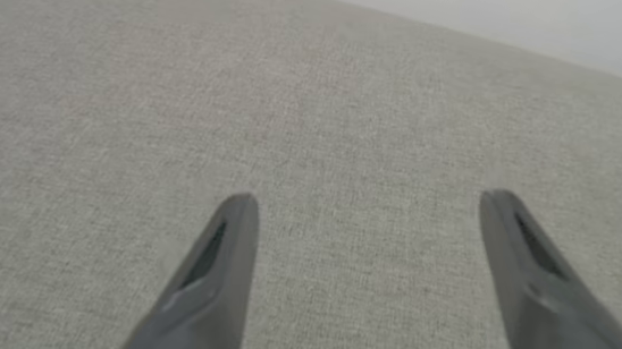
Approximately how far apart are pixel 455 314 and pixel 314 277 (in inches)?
2.24

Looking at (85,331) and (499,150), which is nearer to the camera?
(85,331)

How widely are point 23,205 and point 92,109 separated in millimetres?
69

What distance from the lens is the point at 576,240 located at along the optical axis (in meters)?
0.251

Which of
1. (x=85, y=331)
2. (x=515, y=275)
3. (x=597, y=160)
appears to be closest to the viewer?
(x=515, y=275)

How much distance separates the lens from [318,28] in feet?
1.259

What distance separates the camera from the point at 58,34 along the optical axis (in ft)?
1.144

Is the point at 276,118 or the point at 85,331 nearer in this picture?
the point at 85,331

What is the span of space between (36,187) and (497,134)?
0.228 meters

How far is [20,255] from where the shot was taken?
0.221m

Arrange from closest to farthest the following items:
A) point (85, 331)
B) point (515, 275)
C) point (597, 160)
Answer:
point (515, 275), point (85, 331), point (597, 160)

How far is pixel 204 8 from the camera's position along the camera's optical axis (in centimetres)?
39.8

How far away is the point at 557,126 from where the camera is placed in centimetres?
31.4

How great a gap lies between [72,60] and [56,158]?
0.292 feet

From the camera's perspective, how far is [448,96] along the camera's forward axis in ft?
1.084

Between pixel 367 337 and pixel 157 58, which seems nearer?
pixel 367 337

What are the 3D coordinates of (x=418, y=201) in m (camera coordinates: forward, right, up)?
(0.262, 0.051, -0.012)

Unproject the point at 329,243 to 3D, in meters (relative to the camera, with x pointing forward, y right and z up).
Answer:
(0.239, 0.009, -0.028)

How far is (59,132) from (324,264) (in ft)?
0.470

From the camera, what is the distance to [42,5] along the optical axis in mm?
380

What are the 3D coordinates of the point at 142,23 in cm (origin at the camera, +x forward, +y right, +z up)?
(37.2, -10.9, 10.0)

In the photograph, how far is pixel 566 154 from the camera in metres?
0.294

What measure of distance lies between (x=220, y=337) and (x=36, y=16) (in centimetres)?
34.9
